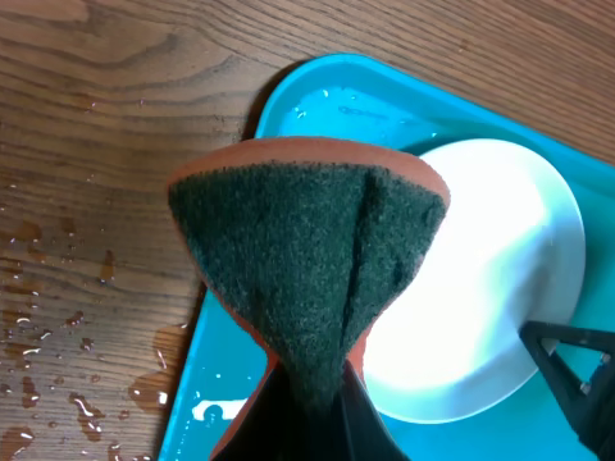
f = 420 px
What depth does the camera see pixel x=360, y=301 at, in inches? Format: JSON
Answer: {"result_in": 3.0}
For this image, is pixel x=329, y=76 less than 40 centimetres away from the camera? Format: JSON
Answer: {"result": true}
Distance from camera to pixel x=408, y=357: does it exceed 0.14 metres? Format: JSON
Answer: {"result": true}
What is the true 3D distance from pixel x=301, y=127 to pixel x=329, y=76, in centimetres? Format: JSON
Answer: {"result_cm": 3.0}
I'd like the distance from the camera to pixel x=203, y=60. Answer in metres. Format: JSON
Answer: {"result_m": 0.209}
